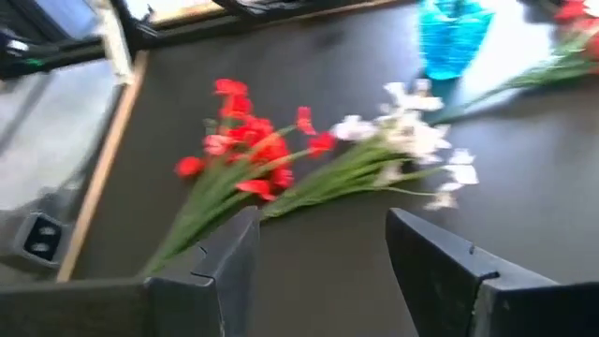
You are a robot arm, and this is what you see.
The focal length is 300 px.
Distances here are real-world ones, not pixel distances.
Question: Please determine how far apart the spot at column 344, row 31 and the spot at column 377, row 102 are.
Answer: about 20.1 centimeters

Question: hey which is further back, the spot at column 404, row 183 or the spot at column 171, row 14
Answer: the spot at column 171, row 14

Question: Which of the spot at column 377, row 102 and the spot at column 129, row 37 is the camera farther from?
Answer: the spot at column 129, row 37

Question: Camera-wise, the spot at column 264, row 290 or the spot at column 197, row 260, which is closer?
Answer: the spot at column 197, row 260

